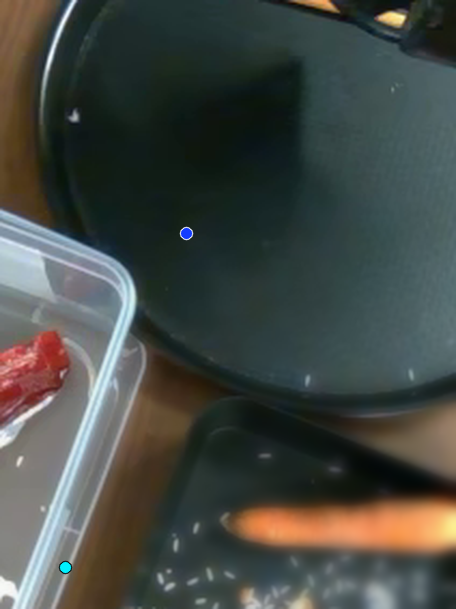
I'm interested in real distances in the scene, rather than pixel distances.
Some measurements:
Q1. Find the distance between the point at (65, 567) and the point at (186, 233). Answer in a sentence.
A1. The vector from the point at (65, 567) to the point at (186, 233) has a length of 20.5 centimetres.

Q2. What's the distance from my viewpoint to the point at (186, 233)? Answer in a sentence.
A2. The estimated depth of the point at (186, 233) from the camera is 42.6 centimetres.

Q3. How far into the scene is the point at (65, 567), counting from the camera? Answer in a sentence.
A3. The point at (65, 567) is at a depth of 36.4 centimetres.

